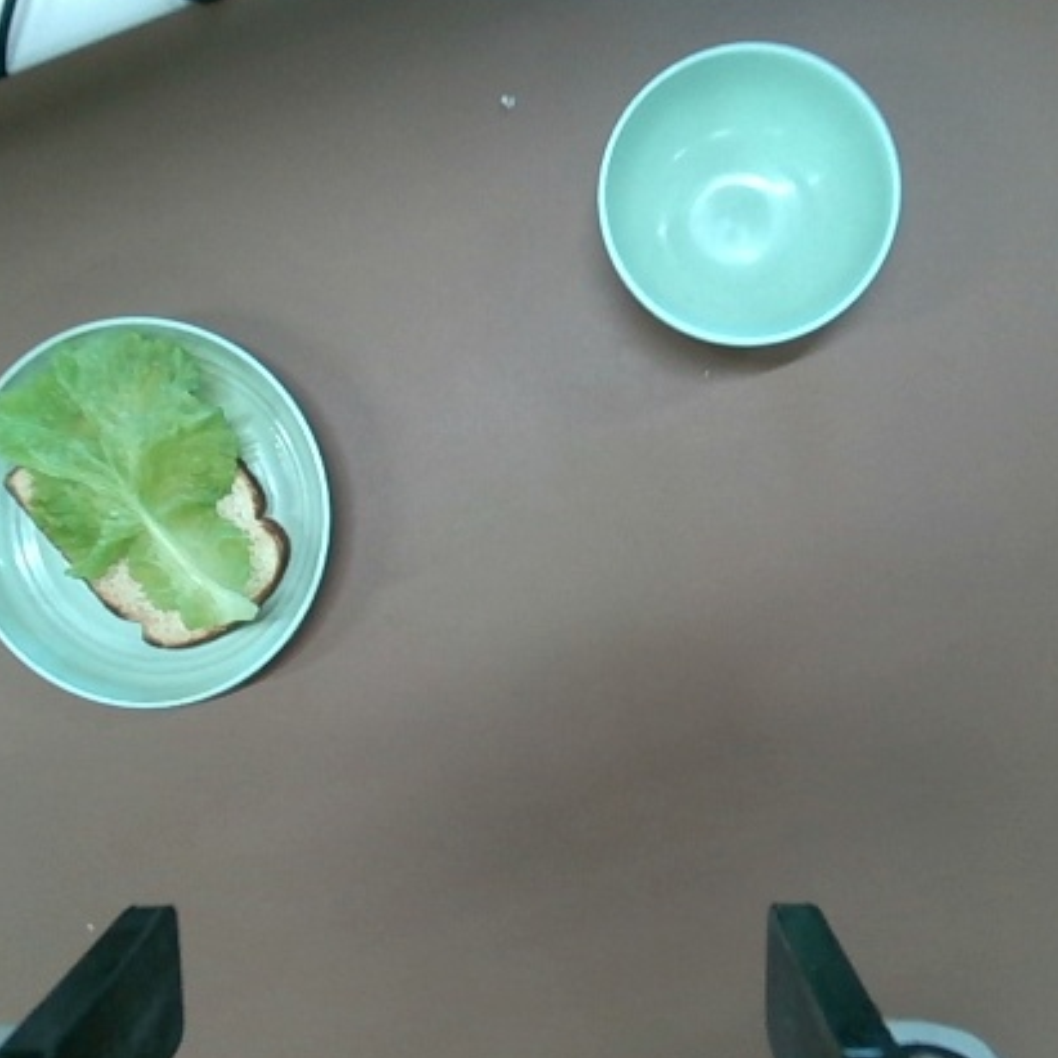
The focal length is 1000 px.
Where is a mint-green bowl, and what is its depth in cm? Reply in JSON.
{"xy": [750, 176], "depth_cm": 48.1}
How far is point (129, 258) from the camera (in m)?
0.525
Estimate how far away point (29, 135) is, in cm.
52.6
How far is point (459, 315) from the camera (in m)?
0.513
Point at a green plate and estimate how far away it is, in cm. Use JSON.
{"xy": [42, 613], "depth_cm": 52.5}
